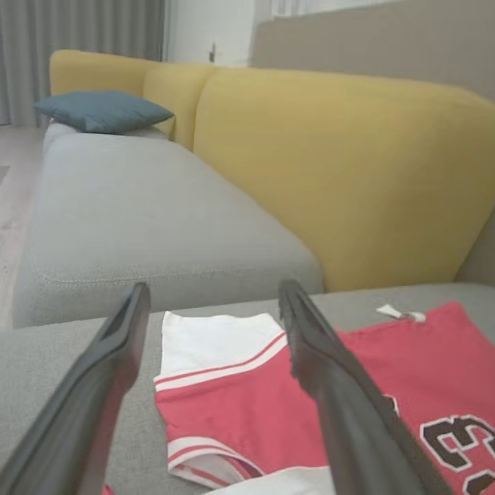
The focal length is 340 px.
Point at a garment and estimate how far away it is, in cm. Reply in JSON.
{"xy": [482, 411], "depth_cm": 30.9}
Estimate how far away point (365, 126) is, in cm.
62.9
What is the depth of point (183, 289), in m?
0.560
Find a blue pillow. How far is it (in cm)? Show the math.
Location: (106, 112)
Opposite edges: (41, 112), (171, 112)
Apparent size = 171 - 41 = 130 px
Actual size ≈ 60.4 cm
Depth = focal length · actual size / apparent size = 340 · 60.4 / 130 = 158.0 cm
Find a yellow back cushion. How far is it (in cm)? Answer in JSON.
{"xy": [369, 157], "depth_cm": 61.6}
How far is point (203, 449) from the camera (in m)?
0.232
